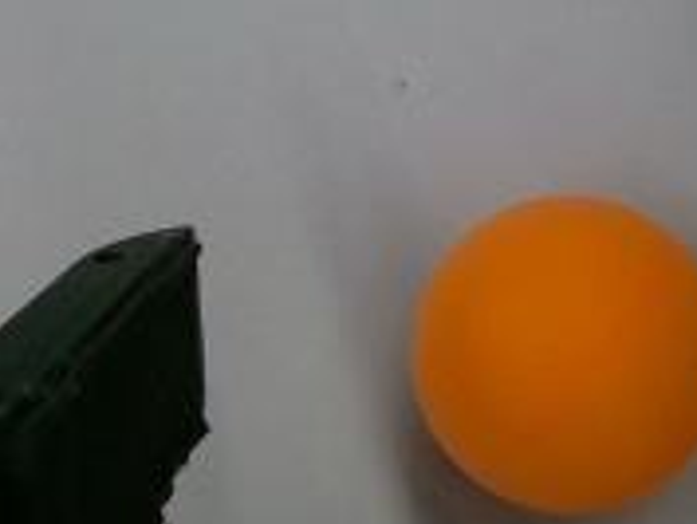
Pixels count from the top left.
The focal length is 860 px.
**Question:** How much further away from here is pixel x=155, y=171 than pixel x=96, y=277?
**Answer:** 6.3 centimetres

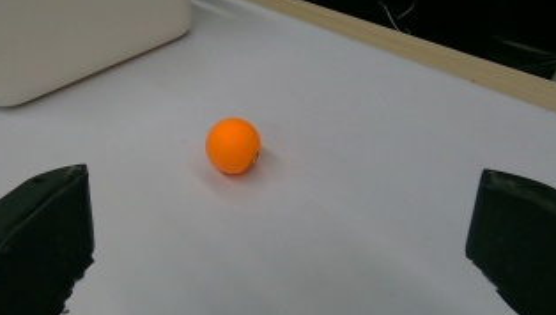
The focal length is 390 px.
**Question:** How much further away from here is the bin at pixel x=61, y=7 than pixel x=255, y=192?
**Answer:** 4.4 centimetres

